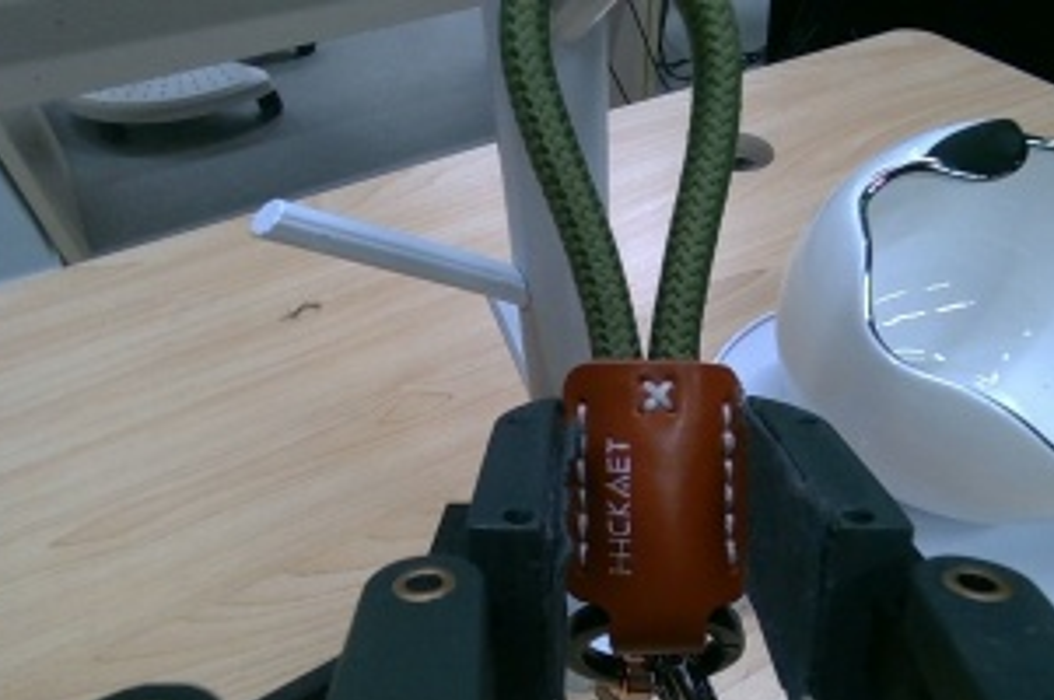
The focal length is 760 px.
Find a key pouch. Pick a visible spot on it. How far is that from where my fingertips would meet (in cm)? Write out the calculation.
Where the fingertips would meet: pixel (643, 470), depth ≈ 11.4 cm
Key pouch: pixel (656, 530), depth ≈ 9.3 cm
Ahead = object depth - fingertip depth = 9.3 - 11.4 = -2.1 cm
Right of the fingertips ≈ 0.0 cm
Down from the fingertips ≈ 0.6 cm
Distance = sqrt(ahead^2 + right^2 + down^2) = sqrt((-2.1)^2 + 0.0^2 + 0.6^2) = 2.2 cm
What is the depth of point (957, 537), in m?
0.260
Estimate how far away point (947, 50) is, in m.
0.558
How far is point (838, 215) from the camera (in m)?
0.232
